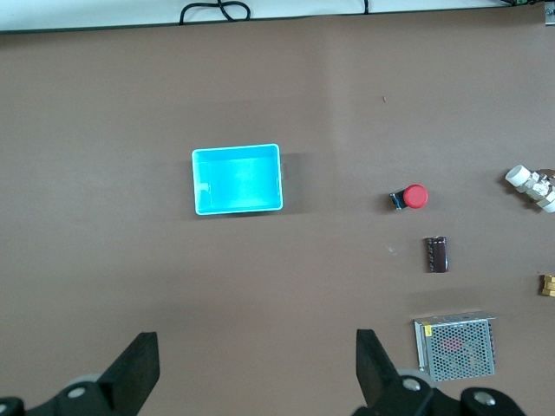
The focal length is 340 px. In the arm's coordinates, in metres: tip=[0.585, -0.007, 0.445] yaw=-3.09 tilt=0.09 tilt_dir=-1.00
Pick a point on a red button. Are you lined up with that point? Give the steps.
Red button: pixel (414, 195)
Going straight down, the gripper lands at: (286, 242)
Gap right in the image: about 0.209 m
Gap up in the image: about 0.078 m
Image right, in the arm's axes = (cos(yaw), sin(yaw)) = (cos(-3.09), sin(-3.09)) = (-0.999, -0.052)
Image up, in the arm's axes = (-sin(yaw), cos(yaw)) = (0.052, -0.999)
Move = gap right * image right + gap up * image up = 0.209 * (-0.999, -0.052) + 0.078 * (0.052, -0.999) = (-0.205, -0.089) m
Goal = tip + move = (0.585, -0.007) + (-0.205, -0.089) = (0.380, -0.096) m
Distance to move = sqrt((-0.205)^2 + (-0.089)^2) = 0.223 m
Lined up (within 0.02 m)? 0.223 >= 0.02, so no
